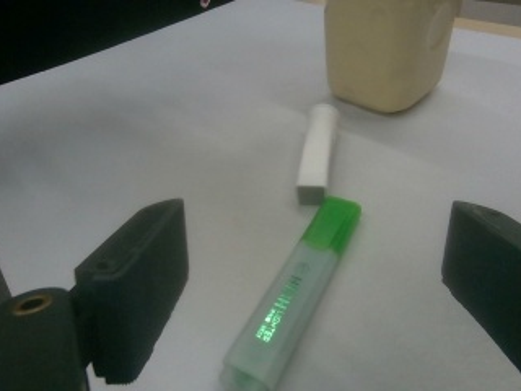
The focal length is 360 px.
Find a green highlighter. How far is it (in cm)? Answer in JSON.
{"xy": [262, 347], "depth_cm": 15.2}
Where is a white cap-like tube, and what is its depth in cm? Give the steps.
Pixel: (318, 150)
Edge pixels: (303, 152), (330, 157)
Apparent span = sqrt((330 - 303)^2 + (157 - 152)^2) = 27 px
Physical span ≈ 1.9 cm
Depth = focal length * physical span / apparent span = 360 * 1.9 / 27 = 25.3 cm
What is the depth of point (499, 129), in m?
0.274
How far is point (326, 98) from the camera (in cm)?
33.5
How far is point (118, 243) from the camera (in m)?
0.074
